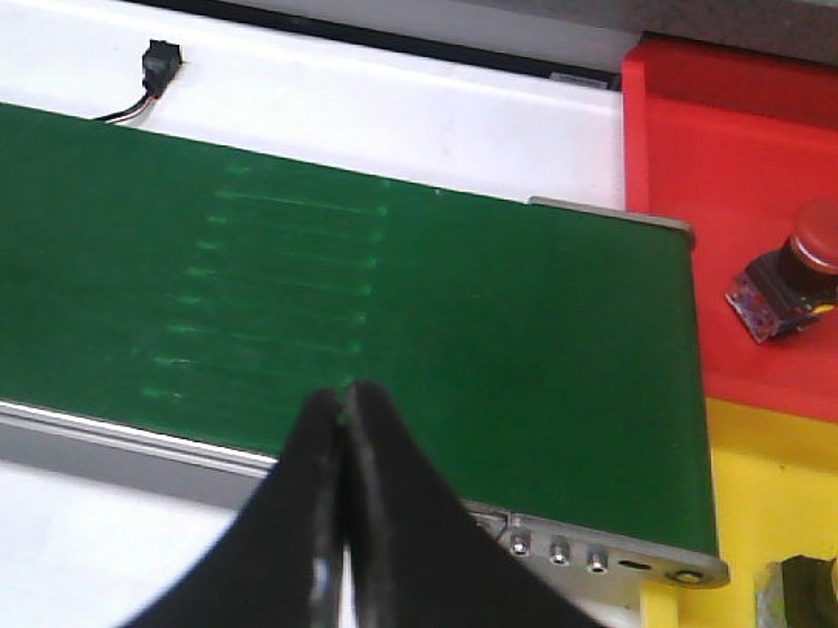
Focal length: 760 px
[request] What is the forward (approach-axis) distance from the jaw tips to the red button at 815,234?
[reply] Approximately 23.7 cm
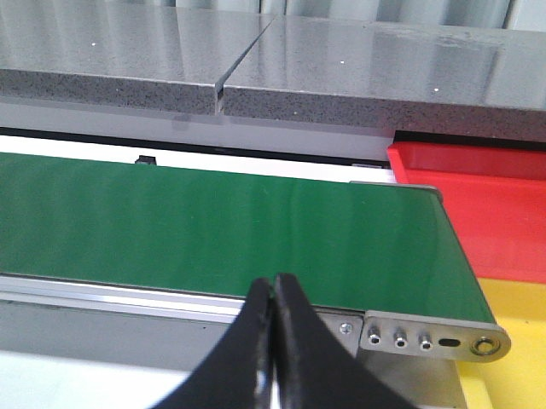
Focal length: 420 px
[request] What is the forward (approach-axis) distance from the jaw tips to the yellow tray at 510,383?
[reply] Approximately 12.3 cm
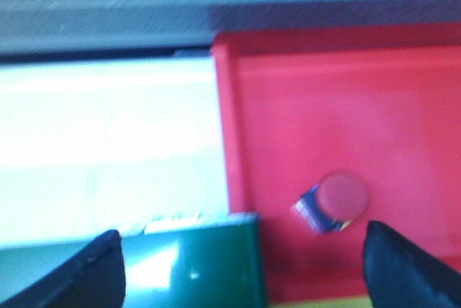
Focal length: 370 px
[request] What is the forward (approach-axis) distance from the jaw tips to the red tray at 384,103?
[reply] Approximately 27.0 cm
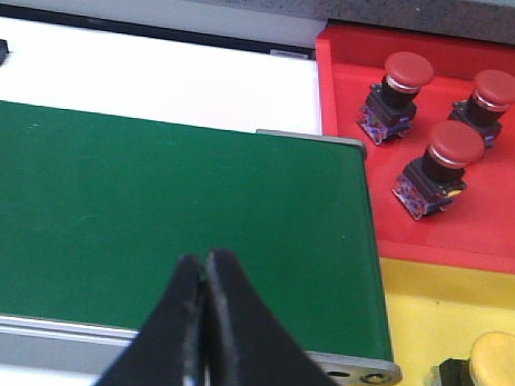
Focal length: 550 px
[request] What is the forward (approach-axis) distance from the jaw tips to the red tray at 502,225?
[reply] Approximately 28.5 cm
